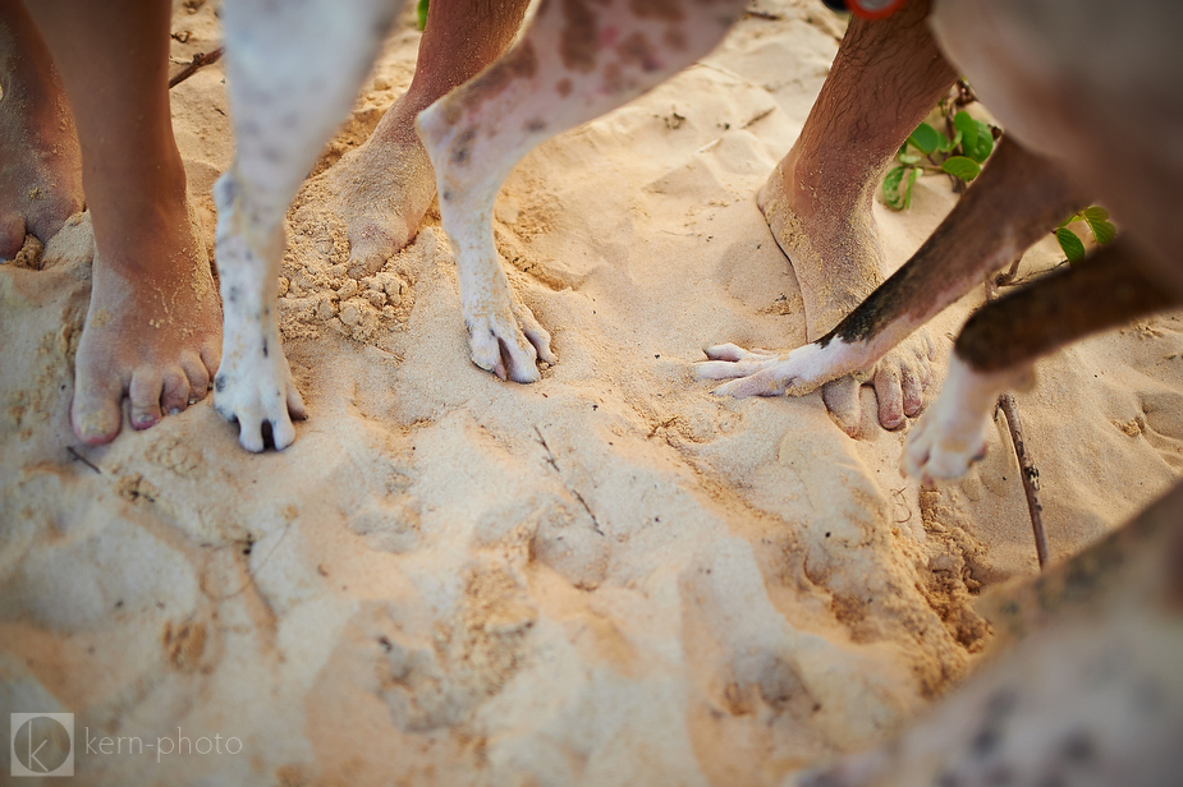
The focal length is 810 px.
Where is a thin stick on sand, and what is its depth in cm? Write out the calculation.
Pixel: (1019, 440)
Edge pixels: (996, 279), (1042, 567)
Apparent size = √((1042 - 996)² + (567 - 279)²) = 292 px
Actual size ≈ 20.0 cm
Distance from the camera = focal length · actual size / apparent size = 810 · 20.0 / 292 = 55.5 cm
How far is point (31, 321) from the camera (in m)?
0.528
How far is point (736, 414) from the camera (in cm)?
55.5
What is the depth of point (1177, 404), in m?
0.627
